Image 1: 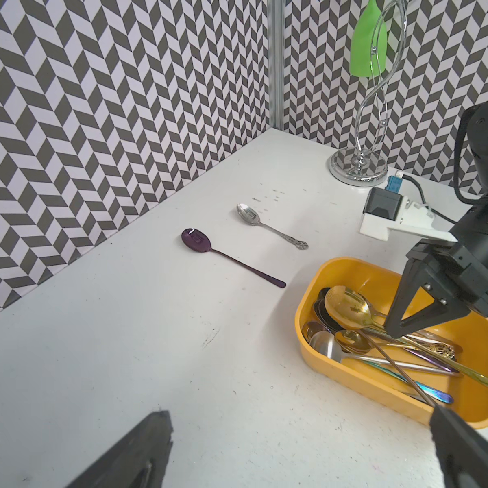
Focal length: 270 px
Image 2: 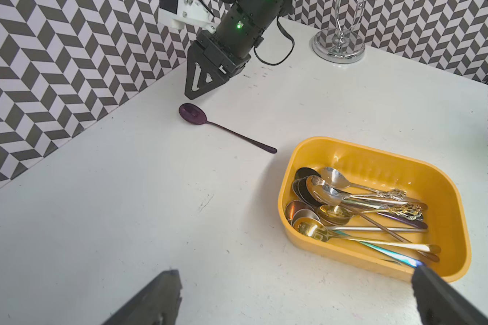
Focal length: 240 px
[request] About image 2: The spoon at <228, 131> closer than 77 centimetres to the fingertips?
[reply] Yep.
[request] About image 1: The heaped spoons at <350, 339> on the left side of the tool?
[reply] Nope.
